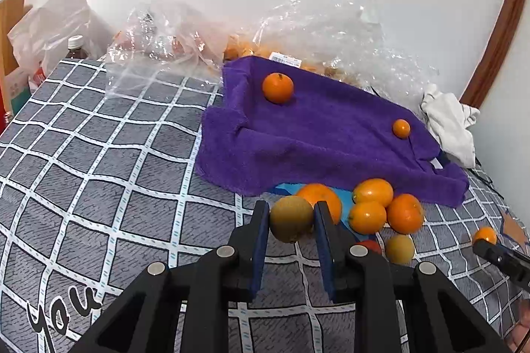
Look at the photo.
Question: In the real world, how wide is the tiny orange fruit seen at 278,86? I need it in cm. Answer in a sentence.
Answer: The estimated width of the tiny orange fruit seen at 278,86 is 4.2 cm.

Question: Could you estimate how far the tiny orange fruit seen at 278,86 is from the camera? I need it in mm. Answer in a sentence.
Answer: Along the camera's viewing axis, the tiny orange fruit seen at 278,86 is 286 mm out.

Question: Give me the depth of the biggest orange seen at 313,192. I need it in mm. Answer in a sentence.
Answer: From the viewpoint of this photo, the biggest orange seen at 313,192 is 169 mm away.

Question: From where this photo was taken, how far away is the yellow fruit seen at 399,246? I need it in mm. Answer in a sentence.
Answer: The depth of the yellow fruit seen at 399,246 is 164 mm.

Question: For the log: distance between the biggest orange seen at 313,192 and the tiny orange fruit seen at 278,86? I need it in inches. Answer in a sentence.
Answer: The Euclidean distance from the biggest orange seen at 313,192 to the tiny orange fruit seen at 278,86 measures 6.5 in.

